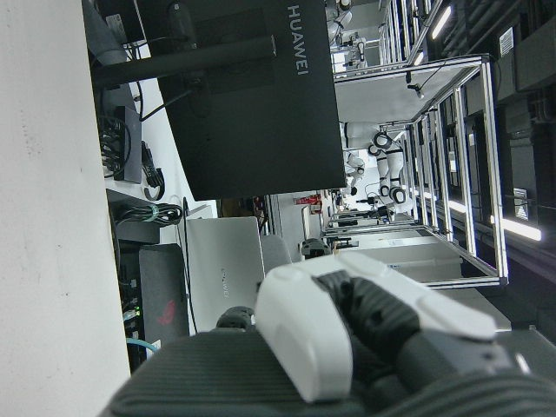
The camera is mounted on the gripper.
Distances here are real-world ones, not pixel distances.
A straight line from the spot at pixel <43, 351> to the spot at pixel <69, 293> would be 76 millimeters long.
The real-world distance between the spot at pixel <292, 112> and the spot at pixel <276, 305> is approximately 670 millimeters.
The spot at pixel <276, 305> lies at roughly 96 millimeters from the camera.
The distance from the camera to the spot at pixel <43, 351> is 461 millimeters.
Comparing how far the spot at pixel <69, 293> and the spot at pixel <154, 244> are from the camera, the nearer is the spot at pixel <69, 293>.
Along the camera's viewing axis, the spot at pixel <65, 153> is 528 millimeters out.
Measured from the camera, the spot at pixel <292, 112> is 734 millimeters away.
